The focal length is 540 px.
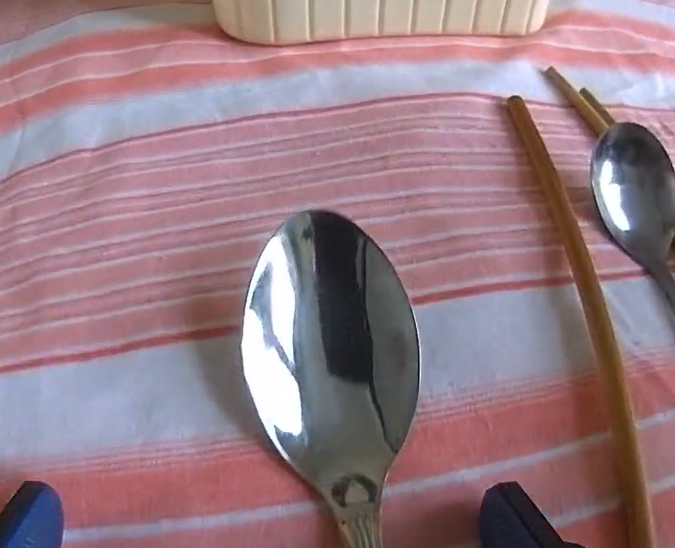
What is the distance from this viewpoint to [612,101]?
20.7cm

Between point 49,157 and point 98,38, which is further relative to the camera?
point 98,38

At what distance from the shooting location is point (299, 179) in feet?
0.538

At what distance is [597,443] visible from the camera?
120 millimetres

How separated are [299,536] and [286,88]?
153mm

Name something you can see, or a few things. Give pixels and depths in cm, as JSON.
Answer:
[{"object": "large steel spoon", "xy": [331, 337], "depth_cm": 11.9}, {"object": "slim long spoon", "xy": [631, 191], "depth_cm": 15.4}, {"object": "single chopstick", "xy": [608, 355], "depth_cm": 13.0}]

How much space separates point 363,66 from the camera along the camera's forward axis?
0.665 feet

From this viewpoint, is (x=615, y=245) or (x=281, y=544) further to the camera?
(x=615, y=245)

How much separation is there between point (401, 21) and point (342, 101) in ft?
0.198

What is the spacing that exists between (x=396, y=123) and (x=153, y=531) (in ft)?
0.482

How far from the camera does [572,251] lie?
150 millimetres

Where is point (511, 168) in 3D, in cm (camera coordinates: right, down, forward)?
(5.9, -3.6, 17.2)

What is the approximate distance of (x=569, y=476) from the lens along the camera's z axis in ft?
0.377

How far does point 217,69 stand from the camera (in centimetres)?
19.9

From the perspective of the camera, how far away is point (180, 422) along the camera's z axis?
118 mm

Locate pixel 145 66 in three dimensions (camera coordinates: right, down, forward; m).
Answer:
(-0.076, -0.087, 0.200)

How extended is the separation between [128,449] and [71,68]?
0.171 m

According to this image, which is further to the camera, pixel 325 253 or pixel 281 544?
pixel 325 253
